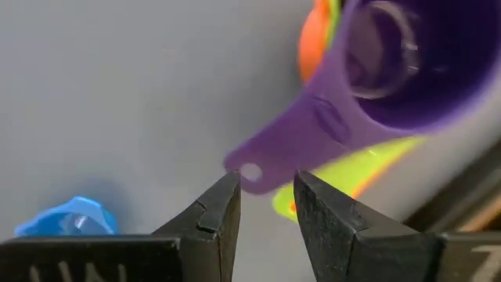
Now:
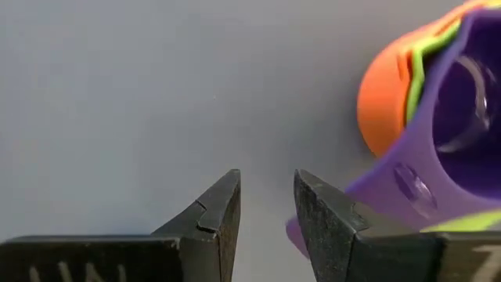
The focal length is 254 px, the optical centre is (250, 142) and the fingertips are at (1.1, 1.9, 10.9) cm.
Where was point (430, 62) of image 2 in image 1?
[344, 3]
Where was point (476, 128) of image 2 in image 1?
[405, 72]
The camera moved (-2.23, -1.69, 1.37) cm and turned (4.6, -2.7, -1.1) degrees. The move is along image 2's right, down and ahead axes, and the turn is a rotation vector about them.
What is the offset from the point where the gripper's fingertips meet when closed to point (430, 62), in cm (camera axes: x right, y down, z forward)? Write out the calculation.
Same point in image 1: (344, 3)
Lens distortion: small
With the camera's turn undone = (344, 3) rotated by (-4.6, 2.7, 1.1) degrees = (356, 28)
Parallax in x = 356 - 430 = -74 px
Pixels from centre = 356 - 250 = 106 px
Depth = (focal length * move right - pixels from centre * move ahead) / parallax = (254 * (-2.23) - 106 * 1.37) / (-74) = (-566.42 - 145.22) / (-74) = -711.64 / (-74) = 9.6 cm
Right of the camera = (x - centre x) * depth / focal length = (430 - 250) * 9.6 / 254 = 6.8 cm
Down from the camera = (y - centre y) * depth / focal length = (62 - 142) * 9.6 / 254 = -3.0 cm
Offset = (right, down, depth) - fingertips = (6.8, -3.0, 9.6) - (1.1, 1.9, 10.9) = (5.7, -4.9, -1.3) cm
Between the fingers? no
